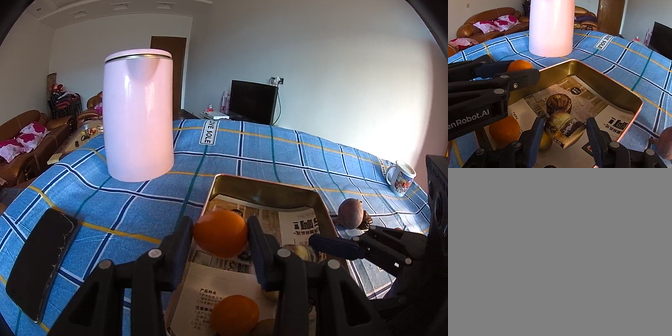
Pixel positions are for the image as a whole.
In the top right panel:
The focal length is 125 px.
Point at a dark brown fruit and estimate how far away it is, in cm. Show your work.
Pixel: (559, 103)
Opposite edges: (545, 105), (571, 102)
Span in pixels = sqrt((571 - 545)^2 + (105 - 102)^2) = 26 px
Actual span ≈ 3.7 cm
Distance = focal length * actual span / span in pixels = 125 * 3.7 / 26 = 17.8 cm
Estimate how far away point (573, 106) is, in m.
0.20
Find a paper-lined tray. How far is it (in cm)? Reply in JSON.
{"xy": [605, 78], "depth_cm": 19.6}
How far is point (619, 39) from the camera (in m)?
0.36
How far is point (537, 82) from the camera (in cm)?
13.0
